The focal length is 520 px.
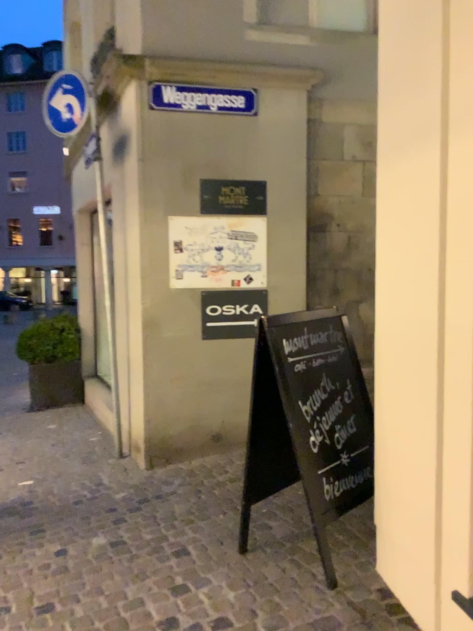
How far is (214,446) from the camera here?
4312 mm

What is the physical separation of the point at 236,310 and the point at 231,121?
151 centimetres

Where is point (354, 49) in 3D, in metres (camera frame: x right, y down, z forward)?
(1.01, -2.20, 4.41)

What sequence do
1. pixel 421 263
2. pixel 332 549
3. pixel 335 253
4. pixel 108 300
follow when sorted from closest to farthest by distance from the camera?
pixel 421 263
pixel 332 549
pixel 335 253
pixel 108 300

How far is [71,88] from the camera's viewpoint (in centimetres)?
439

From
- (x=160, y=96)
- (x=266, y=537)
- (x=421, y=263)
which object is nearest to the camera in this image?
(x=421, y=263)

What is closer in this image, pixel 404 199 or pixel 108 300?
pixel 404 199

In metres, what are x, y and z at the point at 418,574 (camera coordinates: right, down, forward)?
(0.72, 1.04, 2.03)

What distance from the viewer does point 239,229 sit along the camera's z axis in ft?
13.8

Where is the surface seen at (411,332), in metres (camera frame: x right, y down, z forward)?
(0.69, 0.09, 2.02)

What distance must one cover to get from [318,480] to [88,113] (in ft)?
11.3

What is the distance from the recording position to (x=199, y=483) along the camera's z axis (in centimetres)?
366

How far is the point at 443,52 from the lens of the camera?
70.2 inches

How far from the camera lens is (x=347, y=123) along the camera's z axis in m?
4.45

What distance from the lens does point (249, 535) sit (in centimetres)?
275

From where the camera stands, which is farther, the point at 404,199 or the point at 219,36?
the point at 219,36

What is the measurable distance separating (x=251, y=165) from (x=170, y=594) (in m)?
3.10

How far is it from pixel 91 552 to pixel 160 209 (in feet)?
8.05

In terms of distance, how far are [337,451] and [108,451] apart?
2725 mm

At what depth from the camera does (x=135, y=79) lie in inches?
159

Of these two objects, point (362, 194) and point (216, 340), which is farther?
point (362, 194)

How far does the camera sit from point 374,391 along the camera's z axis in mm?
2373

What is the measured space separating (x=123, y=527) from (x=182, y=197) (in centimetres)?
241
